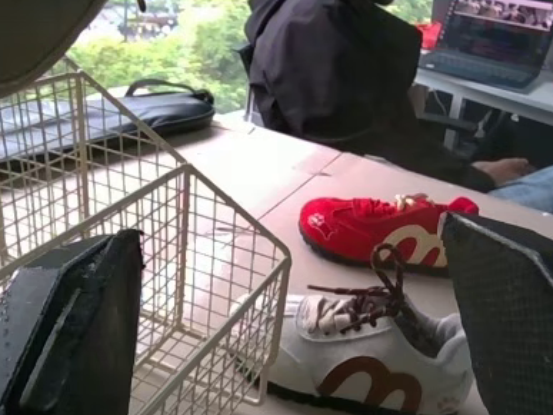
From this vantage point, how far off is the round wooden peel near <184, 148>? This photo doesn't show any round wooden peel.
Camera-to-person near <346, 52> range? 0.954 m
